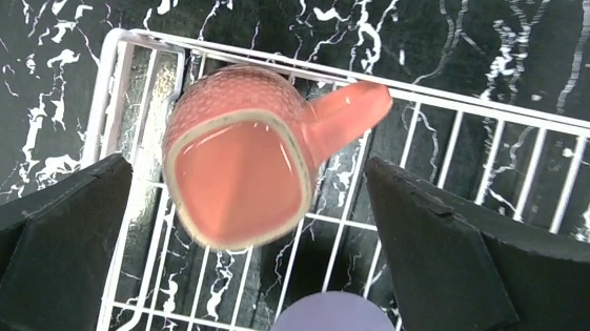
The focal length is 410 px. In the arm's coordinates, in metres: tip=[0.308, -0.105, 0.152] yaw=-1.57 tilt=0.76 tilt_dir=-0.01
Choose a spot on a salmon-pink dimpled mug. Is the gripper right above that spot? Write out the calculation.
Salmon-pink dimpled mug: pixel (237, 172)
Where the gripper would land: (249, 166)
Gap right in the picture ≈ -0.004 m
Gap up in the picture ≈ -0.001 m
Picture right, in the arm's axes = (cos(yaw), sin(yaw)) = (cos(-1.57), sin(-1.57)) = (0.001, -1.000)
Picture up, in the arm's axes = (-sin(yaw), cos(yaw)) = (1.000, 0.001)
Move = gap right * picture right + gap up * picture up = -0.004 * (0.001, -1.000) + (-0.001) * (1.000, 0.001) = (-0.001, 0.004) m
Goal = tip + move = (0.308, -0.105) + (-0.001, 0.004) = (0.307, -0.101) m
Distance to move = sqrt((-0.001)^2 + 0.004^2) = 0.004 m
Lined up (within 0.02 m)? 0.004 < 0.02, so yes
